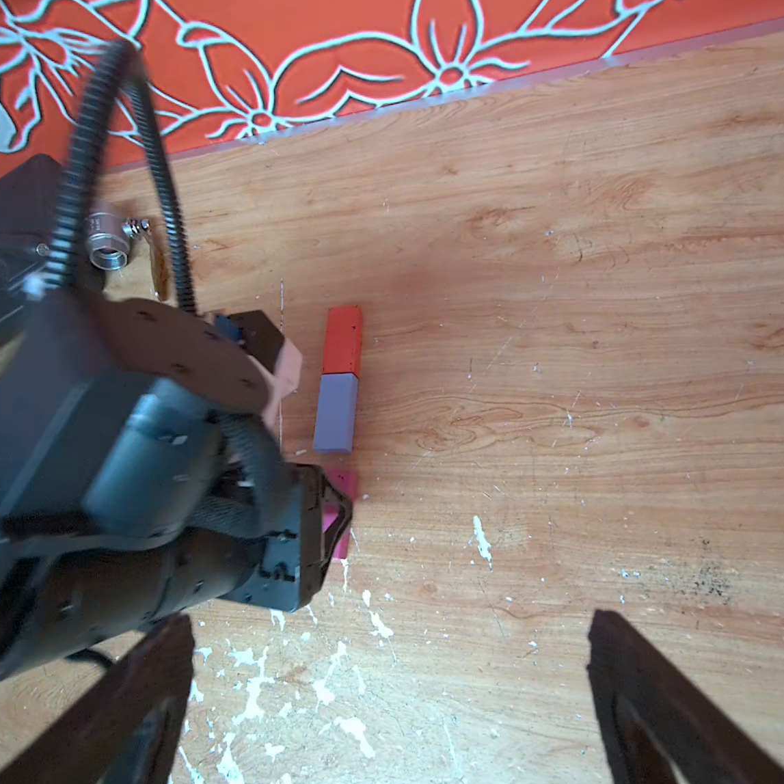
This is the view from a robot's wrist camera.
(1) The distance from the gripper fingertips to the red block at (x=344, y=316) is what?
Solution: about 33.4 centimeters
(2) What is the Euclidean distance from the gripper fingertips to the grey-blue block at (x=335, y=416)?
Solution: about 28.6 centimeters
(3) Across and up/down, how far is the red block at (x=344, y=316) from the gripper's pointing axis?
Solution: left by 4.6 centimeters; down by 5.1 centimeters
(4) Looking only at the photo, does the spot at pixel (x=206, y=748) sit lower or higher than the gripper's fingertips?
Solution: lower
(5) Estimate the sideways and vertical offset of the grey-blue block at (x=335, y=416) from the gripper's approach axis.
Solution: left by 4.9 centimeters; down by 10.7 centimeters
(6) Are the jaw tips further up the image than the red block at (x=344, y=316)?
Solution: no
